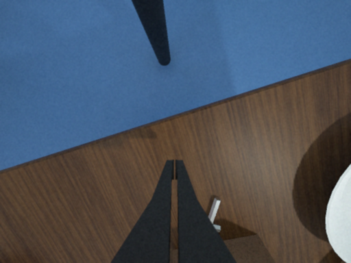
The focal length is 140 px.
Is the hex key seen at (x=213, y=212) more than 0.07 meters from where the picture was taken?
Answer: yes
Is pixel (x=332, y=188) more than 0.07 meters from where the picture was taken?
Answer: yes
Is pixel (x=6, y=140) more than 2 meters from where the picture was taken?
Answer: no
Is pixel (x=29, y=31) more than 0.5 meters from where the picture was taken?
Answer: yes
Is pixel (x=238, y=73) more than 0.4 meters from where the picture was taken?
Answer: yes
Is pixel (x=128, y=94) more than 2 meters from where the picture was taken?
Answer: no
